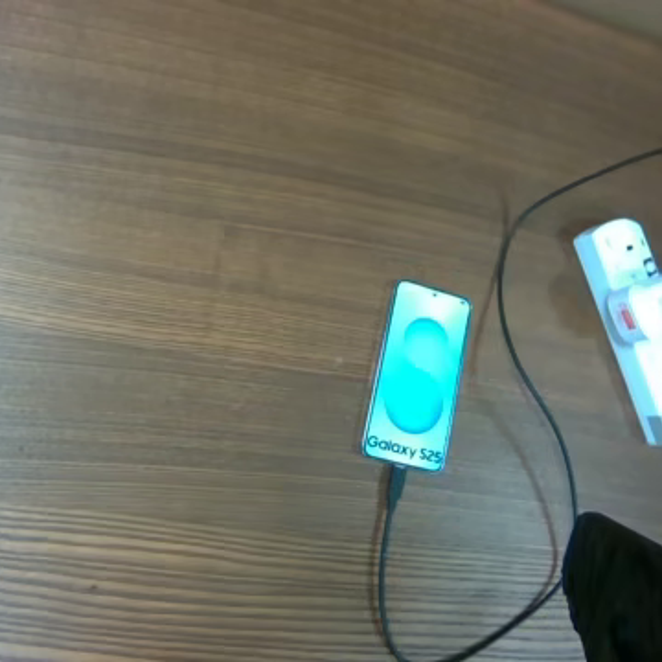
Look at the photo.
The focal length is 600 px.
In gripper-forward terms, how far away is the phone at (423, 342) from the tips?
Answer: 36.4 cm
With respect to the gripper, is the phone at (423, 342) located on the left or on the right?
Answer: right
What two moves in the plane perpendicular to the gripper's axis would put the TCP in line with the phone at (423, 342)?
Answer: 11.3 cm right and 15.0 cm down
